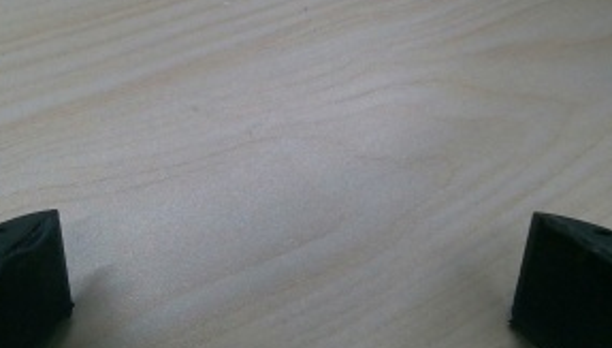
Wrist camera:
I need to know: is point (x=169, y=13) over 0.1 metres from the camera? -> yes
Range to point (x=404, y=240)? -> 0.105 metres
Tell me how far into the scene point (x=293, y=5) sits, measured from the camera. -> 0.140 metres
Work out how far point (x=214, y=141) is from the camera's viewpoint. -> 0.114 metres
